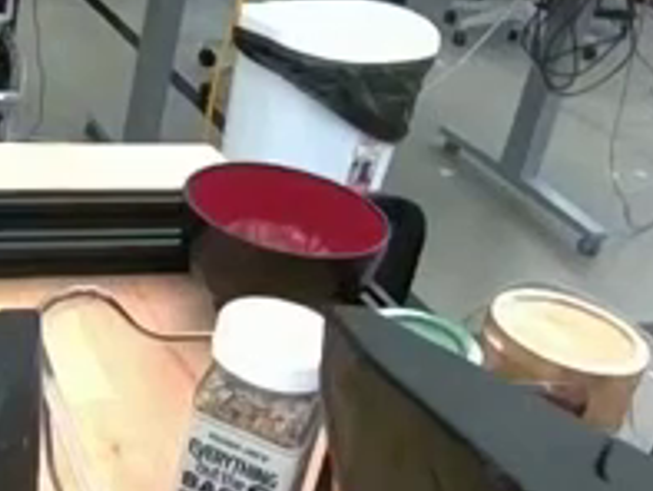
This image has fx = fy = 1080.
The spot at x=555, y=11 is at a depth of 3.0 m.
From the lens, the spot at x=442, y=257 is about 2.8 m away.
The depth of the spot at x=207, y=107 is 2.6 m.
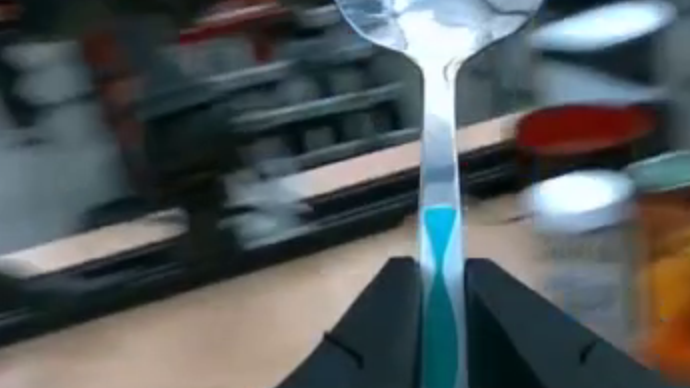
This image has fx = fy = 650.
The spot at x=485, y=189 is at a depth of 0.6 m.
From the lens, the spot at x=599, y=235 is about 0.3 m away.
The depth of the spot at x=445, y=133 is 0.1 m.
